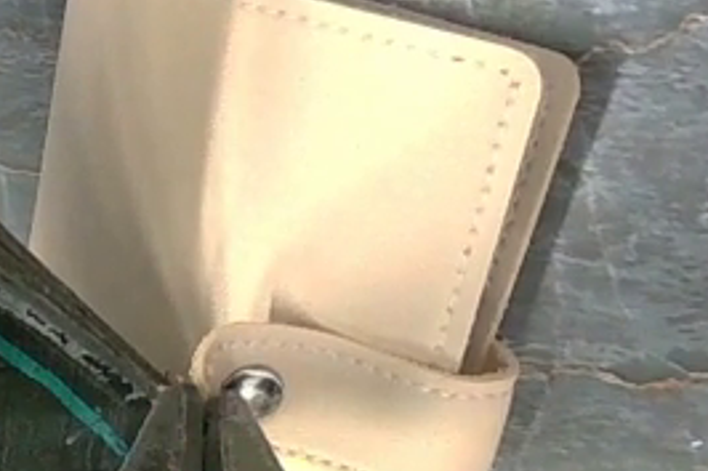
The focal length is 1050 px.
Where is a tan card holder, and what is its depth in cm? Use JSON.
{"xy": [294, 182], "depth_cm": 14.6}
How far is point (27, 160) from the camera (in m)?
0.189
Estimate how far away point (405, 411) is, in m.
0.147
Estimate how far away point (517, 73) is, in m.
0.129
